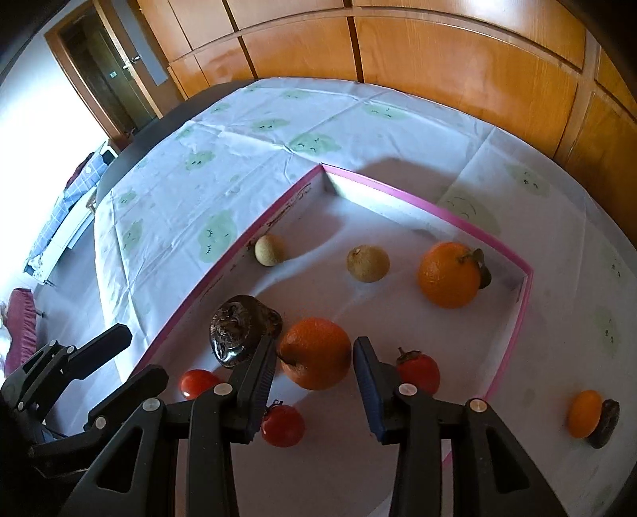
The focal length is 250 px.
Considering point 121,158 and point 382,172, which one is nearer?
point 382,172

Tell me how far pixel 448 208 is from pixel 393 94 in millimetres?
262

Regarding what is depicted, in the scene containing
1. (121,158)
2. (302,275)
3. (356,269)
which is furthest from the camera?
(121,158)

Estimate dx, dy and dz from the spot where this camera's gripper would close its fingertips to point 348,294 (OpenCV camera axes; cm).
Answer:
(2.2, -2.5, 3.6)

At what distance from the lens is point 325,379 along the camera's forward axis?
0.114 meters

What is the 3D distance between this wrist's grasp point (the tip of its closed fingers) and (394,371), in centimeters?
4.9

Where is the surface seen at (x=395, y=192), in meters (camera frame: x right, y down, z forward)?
(0.060, -0.063, 0.166)

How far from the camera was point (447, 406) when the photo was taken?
7.2cm

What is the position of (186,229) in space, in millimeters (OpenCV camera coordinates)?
(-141, -54, 241)

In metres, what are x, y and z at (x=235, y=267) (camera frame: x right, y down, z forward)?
(-0.060, -0.008, 0.180)

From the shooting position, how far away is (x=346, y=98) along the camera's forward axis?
30.9cm

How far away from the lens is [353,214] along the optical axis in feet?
0.641

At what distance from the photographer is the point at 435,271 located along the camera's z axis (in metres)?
0.131

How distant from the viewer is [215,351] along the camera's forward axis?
14.5cm

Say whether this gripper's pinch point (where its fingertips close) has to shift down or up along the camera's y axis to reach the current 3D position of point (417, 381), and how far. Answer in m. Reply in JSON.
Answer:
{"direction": "down", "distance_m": 0.018}

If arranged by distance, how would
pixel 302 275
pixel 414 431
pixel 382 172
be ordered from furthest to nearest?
pixel 382 172 > pixel 302 275 > pixel 414 431

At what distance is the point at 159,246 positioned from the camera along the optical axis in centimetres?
24.0

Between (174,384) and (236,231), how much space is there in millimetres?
148

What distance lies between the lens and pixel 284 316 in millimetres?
168

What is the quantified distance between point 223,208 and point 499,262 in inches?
10.11

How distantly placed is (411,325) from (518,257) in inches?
3.53

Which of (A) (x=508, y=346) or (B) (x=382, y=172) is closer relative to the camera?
(A) (x=508, y=346)

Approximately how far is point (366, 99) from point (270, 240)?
0.298 m

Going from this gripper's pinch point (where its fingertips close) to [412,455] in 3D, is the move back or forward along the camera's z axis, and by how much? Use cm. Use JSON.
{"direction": "back", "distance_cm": 8.0}

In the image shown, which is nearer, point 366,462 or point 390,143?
point 366,462

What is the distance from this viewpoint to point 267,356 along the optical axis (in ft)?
0.335

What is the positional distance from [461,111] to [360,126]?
0.190 metres
